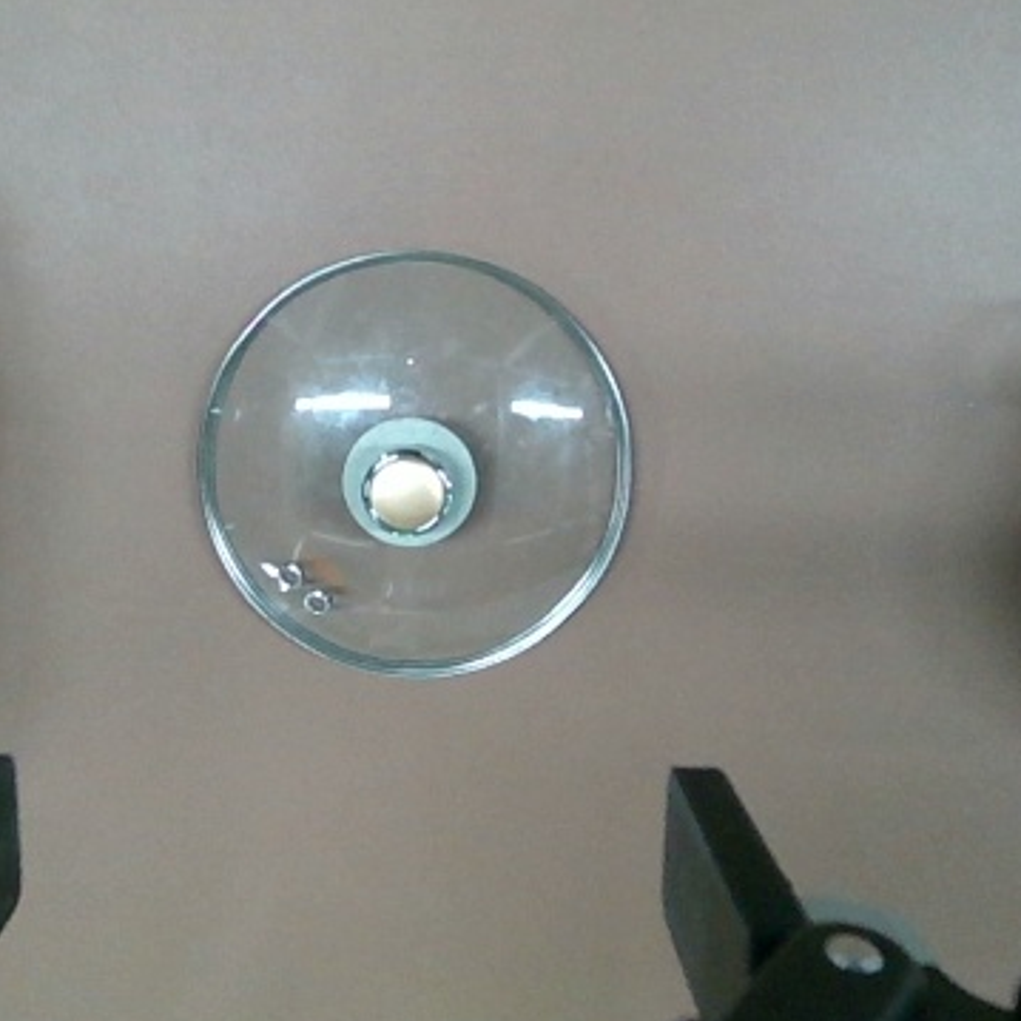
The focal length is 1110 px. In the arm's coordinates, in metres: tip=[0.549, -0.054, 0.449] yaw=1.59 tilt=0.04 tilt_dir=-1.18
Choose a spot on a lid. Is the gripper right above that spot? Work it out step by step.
Lid: at (413, 428)
Going straight down, the gripper lands at: (426, 448)
Gap right in the picture ≈ -0.007 m
Gap up in the picture ≈ 0.009 m
Picture right, in the arm's axes = (cos(yaw), sin(yaw)) = (cos(1.59), sin(1.59)) = (-0.019, 1.000)
Picture up, in the arm's axes = (-sin(yaw), cos(yaw)) = (-1.000, -0.019)
Move = gap right × picture right + gap up × picture up = -0.007 × (-0.019, 1.000) + 0.009 × (-1.000, -0.019) = (-0.009, -0.007) m
Target = tip + move = (0.549, -0.054) + (-0.009, -0.007) = (0.540, -0.061) m
Length of the move = √((-0.009)² + (-0.007)²) = 0.011 m
Lined up (within 0.02 m)? 0.011 < 0.02, so yes
